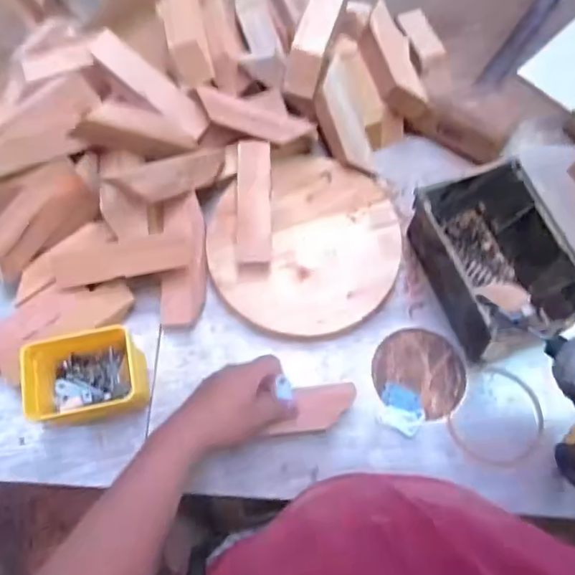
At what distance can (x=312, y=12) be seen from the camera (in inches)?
24.99

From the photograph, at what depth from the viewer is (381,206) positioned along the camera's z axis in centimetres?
66.1

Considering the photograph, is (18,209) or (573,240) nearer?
(18,209)

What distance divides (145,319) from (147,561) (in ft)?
0.922

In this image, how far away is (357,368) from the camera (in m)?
0.618

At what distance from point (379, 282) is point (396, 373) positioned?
0.112m

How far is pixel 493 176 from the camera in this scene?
599mm

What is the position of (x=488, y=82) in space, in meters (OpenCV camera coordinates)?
(0.278, -0.284, 0.717)

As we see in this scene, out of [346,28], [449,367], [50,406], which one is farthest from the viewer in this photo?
[346,28]

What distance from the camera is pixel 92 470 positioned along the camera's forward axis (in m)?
0.593

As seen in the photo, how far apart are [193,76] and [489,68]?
1.424ft

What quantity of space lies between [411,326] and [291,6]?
448mm

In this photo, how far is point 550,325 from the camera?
61.0 centimetres

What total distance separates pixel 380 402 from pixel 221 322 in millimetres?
215

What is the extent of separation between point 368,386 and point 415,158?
1.136 ft

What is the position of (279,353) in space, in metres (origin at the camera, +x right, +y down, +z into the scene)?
(-0.009, 0.080, 0.623)

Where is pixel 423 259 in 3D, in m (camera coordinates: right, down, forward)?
(0.171, -0.036, 0.653)

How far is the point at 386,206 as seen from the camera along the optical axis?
66.0cm

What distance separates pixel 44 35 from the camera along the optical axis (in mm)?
760

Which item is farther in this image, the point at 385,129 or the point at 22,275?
the point at 385,129

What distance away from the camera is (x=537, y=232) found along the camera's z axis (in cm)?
58.8

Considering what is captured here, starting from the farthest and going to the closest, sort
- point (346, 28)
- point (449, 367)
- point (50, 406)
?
point (346, 28)
point (449, 367)
point (50, 406)
